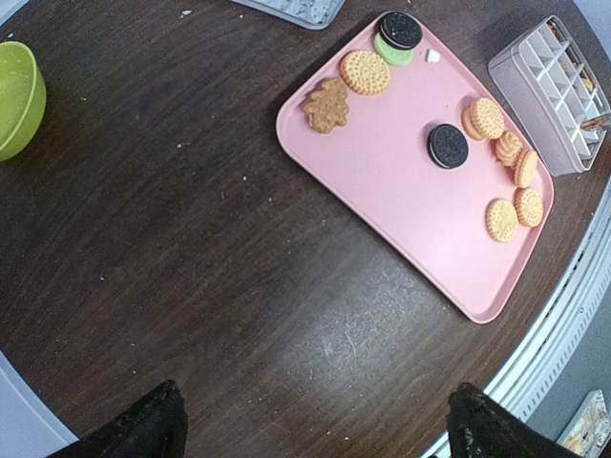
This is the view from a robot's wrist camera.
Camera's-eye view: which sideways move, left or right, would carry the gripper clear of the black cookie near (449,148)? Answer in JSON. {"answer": "left"}
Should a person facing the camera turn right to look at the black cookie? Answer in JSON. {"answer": "no"}
